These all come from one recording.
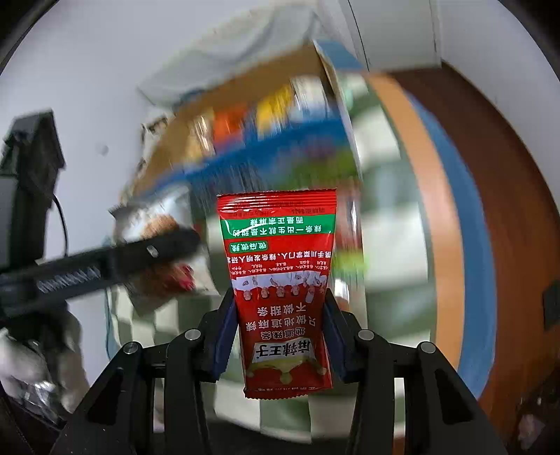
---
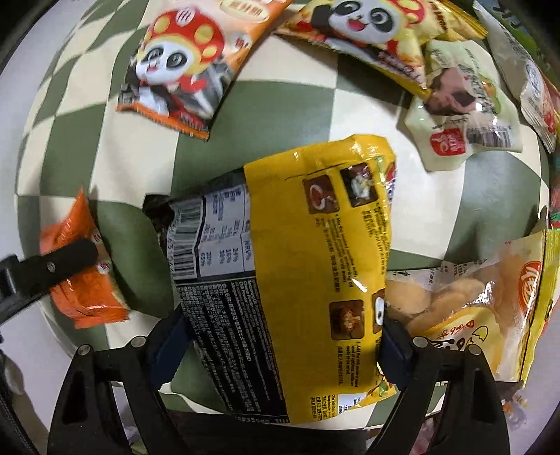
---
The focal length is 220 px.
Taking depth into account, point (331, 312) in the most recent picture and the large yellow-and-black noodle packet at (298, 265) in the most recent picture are 2.1 centimeters apart.
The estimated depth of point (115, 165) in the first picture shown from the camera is 104.0 centimeters.
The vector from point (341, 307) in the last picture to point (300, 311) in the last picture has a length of 1.5 centimeters.
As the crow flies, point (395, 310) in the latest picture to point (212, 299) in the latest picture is 8.2 centimeters.
